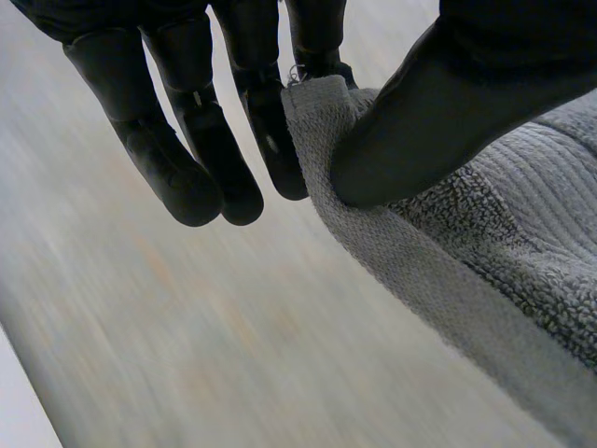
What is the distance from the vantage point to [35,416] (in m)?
0.454

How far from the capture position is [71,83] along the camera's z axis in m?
0.646

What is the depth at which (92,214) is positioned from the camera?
0.566m

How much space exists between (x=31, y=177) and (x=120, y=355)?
33.4cm

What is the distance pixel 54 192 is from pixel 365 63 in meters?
0.569

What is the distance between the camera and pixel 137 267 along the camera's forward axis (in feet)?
1.763

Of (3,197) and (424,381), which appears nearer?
(424,381)

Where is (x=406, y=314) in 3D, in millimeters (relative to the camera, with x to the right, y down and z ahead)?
(148, 120, 505)

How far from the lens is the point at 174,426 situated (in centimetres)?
47.2

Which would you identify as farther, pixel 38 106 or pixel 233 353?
pixel 38 106

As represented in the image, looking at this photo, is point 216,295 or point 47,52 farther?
point 47,52

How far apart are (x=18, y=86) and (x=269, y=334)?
0.620m

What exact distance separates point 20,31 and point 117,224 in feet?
1.493

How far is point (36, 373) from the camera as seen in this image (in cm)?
49.4

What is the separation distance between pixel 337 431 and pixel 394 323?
157 millimetres

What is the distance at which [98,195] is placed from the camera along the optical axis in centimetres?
57.7

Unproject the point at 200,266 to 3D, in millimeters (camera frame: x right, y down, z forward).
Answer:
(-145, 57, 534)

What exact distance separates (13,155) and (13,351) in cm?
31.9

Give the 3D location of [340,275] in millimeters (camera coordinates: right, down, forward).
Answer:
(59, 69, 524)

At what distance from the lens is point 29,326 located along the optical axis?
0.516 meters

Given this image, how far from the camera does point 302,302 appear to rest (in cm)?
51.4
